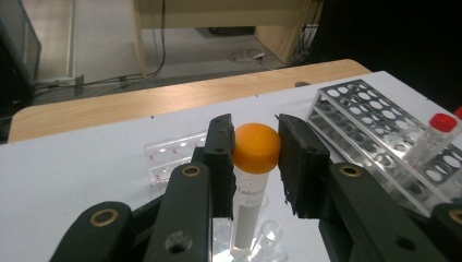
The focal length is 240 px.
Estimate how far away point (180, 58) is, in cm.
184.4
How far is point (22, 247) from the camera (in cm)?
23.1
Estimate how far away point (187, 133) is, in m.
0.367
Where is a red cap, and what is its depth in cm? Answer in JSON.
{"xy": [444, 122], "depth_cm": 24.5}
